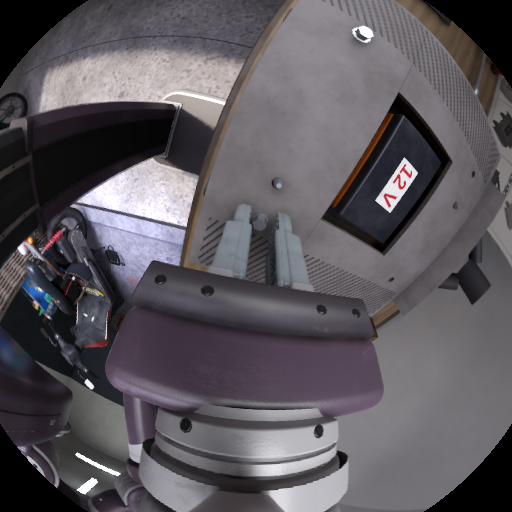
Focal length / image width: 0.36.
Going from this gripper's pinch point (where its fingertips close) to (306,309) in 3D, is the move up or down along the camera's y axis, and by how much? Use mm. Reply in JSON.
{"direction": "down", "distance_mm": 47}

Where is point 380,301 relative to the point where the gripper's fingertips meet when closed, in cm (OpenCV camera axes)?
(18.2, 9.5, 7.5)

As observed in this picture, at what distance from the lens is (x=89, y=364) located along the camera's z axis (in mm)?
2131

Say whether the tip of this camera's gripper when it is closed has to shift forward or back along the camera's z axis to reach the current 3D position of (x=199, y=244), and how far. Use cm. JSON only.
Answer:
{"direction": "forward", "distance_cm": 2.3}

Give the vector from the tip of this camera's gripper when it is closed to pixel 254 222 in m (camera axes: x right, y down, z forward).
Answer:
(-0.005, 0.001, -0.007)

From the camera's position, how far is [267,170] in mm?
126

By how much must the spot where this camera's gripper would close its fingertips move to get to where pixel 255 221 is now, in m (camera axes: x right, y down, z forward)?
(-0.004, 0.000, -0.008)

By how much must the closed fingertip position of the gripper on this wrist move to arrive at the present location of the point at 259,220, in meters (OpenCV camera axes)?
(-0.001, -0.001, -0.008)

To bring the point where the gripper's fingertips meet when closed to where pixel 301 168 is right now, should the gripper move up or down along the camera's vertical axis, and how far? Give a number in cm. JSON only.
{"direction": "up", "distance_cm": 3.7}

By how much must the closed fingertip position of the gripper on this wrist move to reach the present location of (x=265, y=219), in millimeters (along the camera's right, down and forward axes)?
(4, -3, -2)

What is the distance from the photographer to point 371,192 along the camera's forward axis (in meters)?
0.13

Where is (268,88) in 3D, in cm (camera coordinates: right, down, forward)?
(0.8, -11.0, 8.6)

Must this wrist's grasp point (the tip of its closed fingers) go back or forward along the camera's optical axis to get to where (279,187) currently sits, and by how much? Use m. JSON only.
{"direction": "back", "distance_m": 0.023}

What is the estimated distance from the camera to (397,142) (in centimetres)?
9.8

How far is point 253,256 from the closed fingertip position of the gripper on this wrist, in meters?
0.04

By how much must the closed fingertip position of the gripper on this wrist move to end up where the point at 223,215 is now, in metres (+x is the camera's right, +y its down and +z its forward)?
(-0.031, -0.007, 0.002)

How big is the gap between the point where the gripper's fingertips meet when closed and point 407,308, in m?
0.25

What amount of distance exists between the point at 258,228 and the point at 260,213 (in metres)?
0.01

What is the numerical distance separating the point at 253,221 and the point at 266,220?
0.040ft
